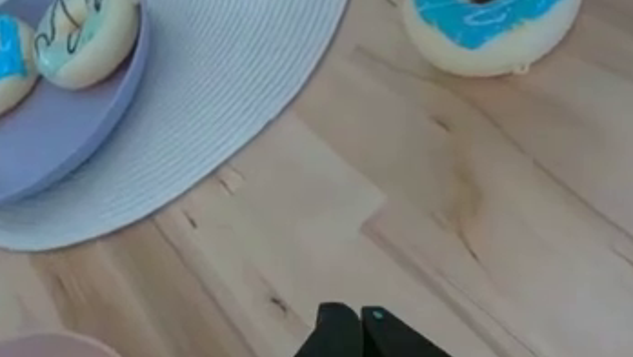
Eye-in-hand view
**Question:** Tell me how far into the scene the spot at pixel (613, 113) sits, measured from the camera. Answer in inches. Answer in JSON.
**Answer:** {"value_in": 10.4}

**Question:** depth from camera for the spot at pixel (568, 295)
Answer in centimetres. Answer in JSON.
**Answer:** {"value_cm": 23.3}

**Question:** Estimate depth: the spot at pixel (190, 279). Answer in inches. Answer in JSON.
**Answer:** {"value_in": 12.1}

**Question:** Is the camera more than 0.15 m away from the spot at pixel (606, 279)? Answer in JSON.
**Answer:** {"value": true}

